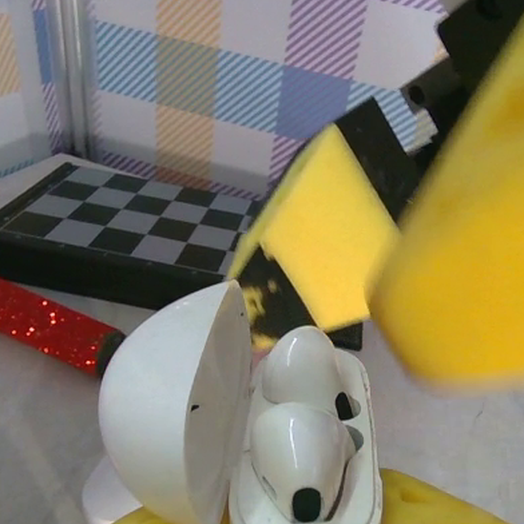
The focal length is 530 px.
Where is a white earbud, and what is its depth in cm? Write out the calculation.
Location: (301, 445)
Endpoints: (277, 506), (316, 408)
Span in pixels = sqrt((316 - 277)**2 + (506 - 408)**2) = 105 px
Physical span ~ 1.3 cm
Depth = focal length * physical span / span in pixels = 530 * 1.3 / 105 = 6.6 cm
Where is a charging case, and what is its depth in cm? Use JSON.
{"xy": [182, 396], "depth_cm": 6.0}
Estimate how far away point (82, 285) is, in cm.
46.9
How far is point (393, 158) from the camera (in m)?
0.148
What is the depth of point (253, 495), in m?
0.066
